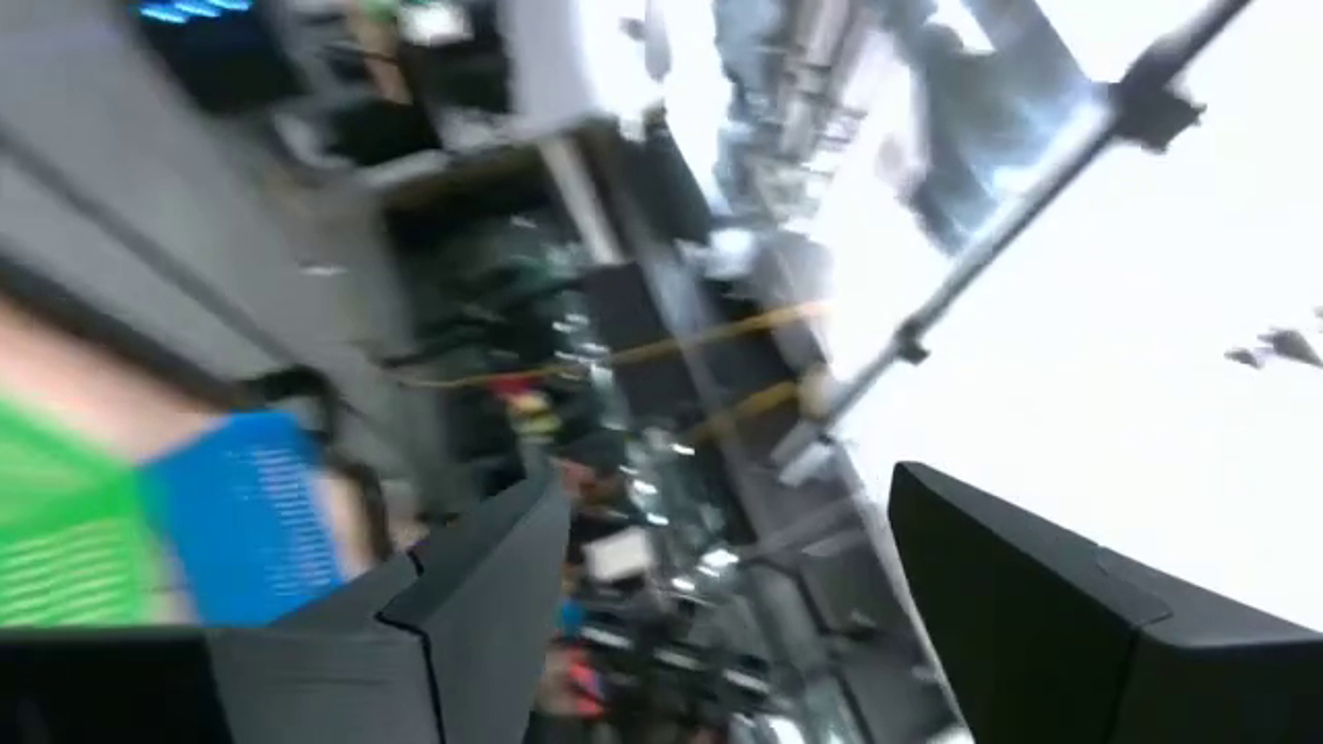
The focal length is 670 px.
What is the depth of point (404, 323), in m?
5.00
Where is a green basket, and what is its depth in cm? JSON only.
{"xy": [75, 536], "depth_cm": 29.4}
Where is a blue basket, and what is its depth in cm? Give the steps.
Position in the image: (236, 515)
Opposite edges: (176, 552), (311, 491)
Span in pixels = √((311 - 176)² + (552 - 491)²) = 148 px
Real span ≈ 9.1 cm
Distance = focal length × real span / span in pixels = 670 × 9.1 / 148 = 41.2 cm
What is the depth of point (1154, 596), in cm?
6.3
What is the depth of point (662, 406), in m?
4.93
